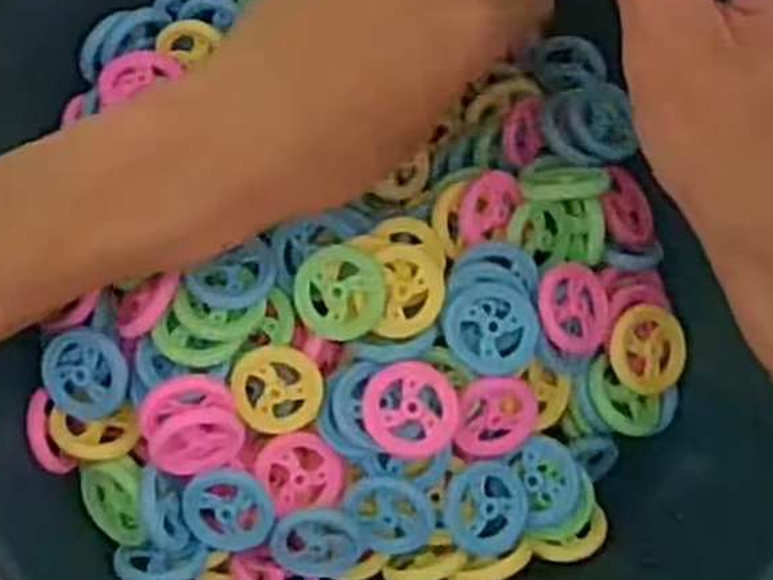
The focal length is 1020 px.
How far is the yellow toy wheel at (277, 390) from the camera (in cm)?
32.6
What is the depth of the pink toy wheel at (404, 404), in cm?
31.6
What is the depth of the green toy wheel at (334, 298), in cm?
32.3
